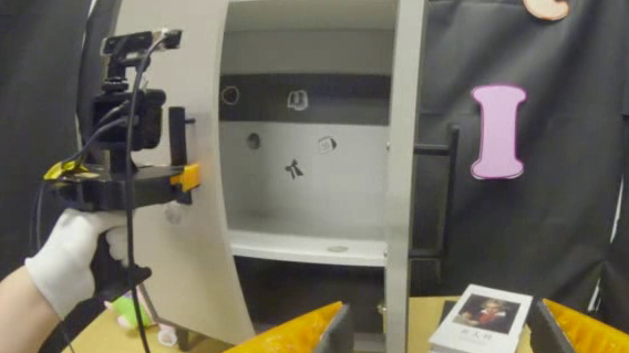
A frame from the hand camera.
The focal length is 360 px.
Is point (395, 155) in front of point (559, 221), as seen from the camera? yes
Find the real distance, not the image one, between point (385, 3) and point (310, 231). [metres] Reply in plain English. It comes to 0.374 meters.
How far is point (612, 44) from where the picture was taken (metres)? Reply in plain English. Roughly 0.495 meters from the viewpoint.
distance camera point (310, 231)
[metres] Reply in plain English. That's 0.538 meters.
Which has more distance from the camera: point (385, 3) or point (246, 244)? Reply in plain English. Point (246, 244).
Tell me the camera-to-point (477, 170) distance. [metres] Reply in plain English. Approximately 0.617 meters.
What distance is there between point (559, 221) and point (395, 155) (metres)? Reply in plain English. That's roughly 0.698 meters.
